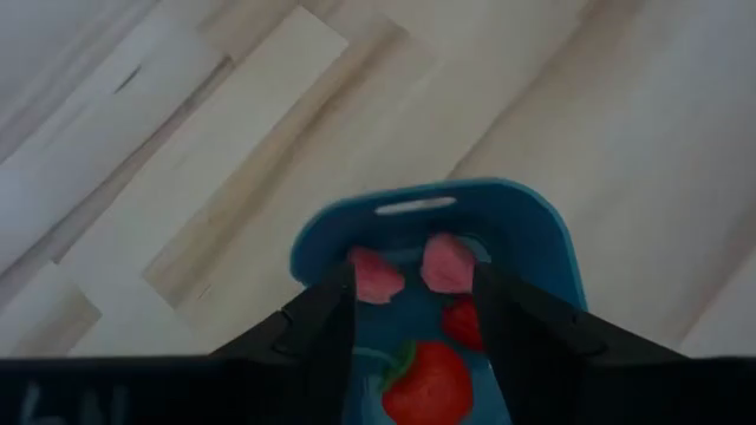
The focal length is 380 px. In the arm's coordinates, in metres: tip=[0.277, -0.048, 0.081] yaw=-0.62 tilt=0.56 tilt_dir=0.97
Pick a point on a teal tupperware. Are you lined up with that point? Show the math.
Teal tupperware: pixel (538, 224)
Spot straight below the gripper: (403, 289)
Error right in the picture ≈ 0.051 m
Error up in the picture ≈ 0.023 m
Picture right, in the arm's axes = (cos(yaw), sin(yaw)) = (cos(-0.62), sin(-0.62)) = (0.814, -0.581)
Picture up, in the arm's axes = (-sin(yaw), cos(yaw)) = (0.581, 0.814)
Move = error right × picture right + error up × picture up = 0.051 × (0.814, -0.581) + 0.023 × (0.581, 0.814) = (0.055, -0.011) m
Target = tip + move = (0.277, -0.048) + (0.055, -0.011) = (0.332, -0.059) m
Length of the move = √(0.055² + (-0.011)²) = 0.056 m
Lined up (within 0.02 m)? 0.056 ≥ 0.02, so no
